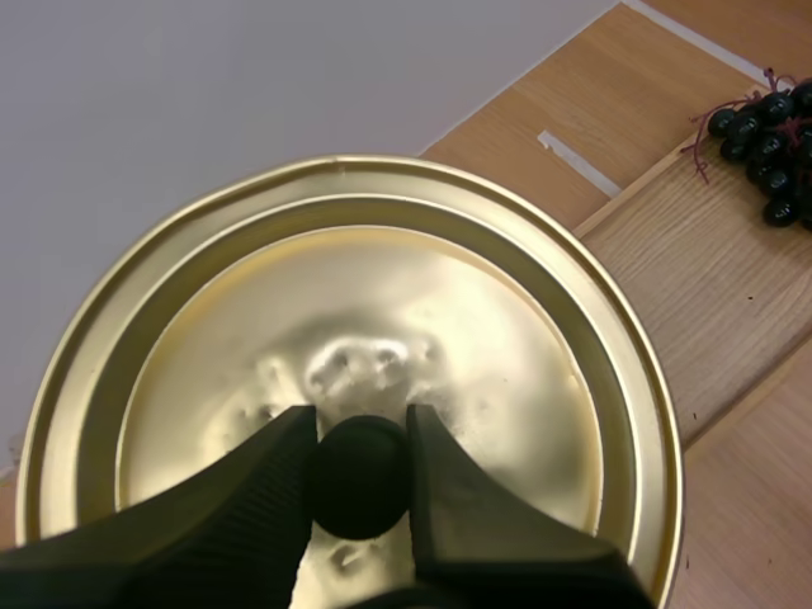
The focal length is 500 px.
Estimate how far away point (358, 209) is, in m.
0.14
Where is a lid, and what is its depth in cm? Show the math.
Pixel: (350, 286)
Opposite edges: (65, 335), (666, 395)
Size in the image = sqrt((666 - 65)^2 + (395 - 335)^2) = 604 px
Actual size: about 16.2 cm
Depth = focal length * actual size / size in the image = 500 * 16.2 / 604 = 13.4 cm
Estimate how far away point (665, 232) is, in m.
0.36
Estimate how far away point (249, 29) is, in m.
0.33
